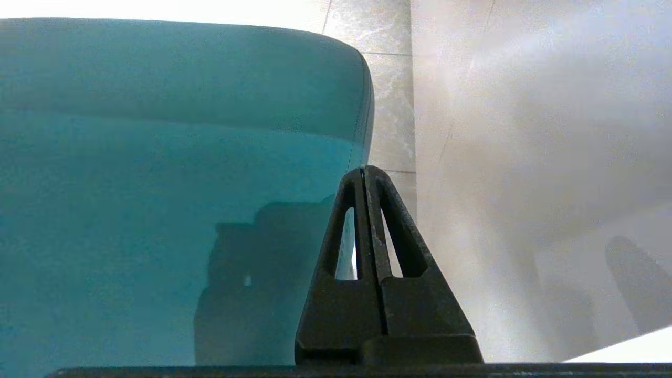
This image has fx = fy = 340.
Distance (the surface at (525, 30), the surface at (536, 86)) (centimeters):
6
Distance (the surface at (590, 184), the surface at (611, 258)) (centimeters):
4
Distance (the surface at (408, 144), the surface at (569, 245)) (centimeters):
89
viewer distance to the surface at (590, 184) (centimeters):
18
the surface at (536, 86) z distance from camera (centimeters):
25
